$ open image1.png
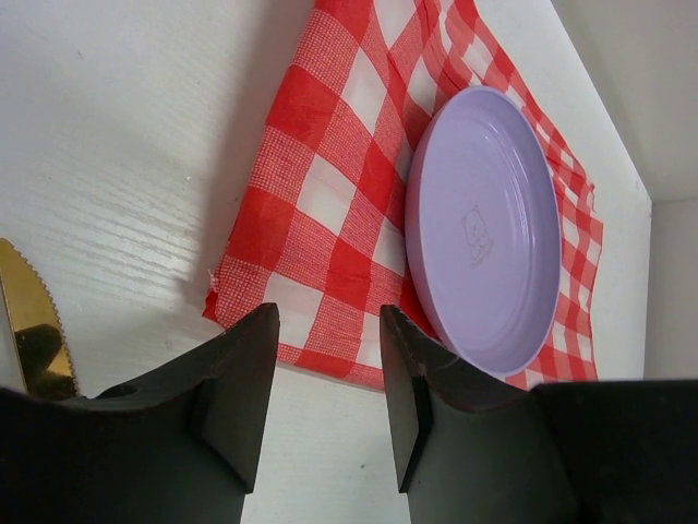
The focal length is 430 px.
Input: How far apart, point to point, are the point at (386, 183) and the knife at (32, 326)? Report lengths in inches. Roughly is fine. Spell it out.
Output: seven inches
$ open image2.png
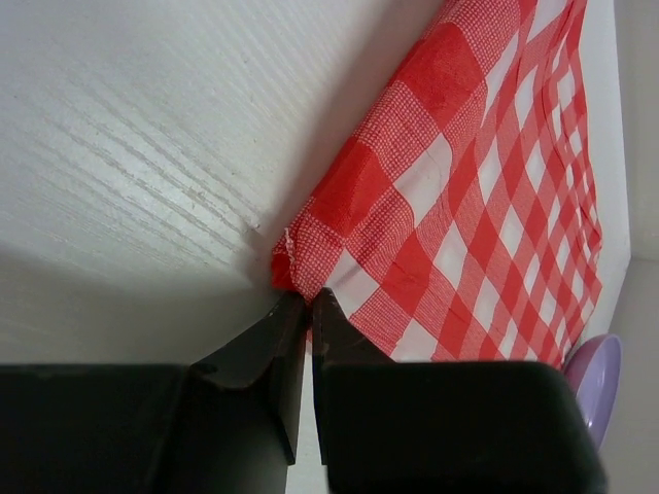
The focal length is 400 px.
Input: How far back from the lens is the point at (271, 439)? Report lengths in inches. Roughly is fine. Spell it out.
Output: three inches
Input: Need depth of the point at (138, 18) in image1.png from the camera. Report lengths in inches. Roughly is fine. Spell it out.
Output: six inches
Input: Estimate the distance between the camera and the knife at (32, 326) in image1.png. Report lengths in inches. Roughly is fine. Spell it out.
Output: five inches
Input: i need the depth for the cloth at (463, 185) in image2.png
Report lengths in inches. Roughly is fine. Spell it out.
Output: eight inches
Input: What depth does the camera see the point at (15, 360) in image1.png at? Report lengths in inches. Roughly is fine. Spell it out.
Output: five inches
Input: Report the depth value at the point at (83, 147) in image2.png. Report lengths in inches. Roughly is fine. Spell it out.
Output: four inches
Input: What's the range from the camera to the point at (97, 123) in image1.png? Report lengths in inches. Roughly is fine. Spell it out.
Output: six inches
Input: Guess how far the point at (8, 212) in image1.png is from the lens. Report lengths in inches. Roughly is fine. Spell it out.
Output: five inches
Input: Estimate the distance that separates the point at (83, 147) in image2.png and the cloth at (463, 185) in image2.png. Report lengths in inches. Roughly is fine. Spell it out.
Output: six inches
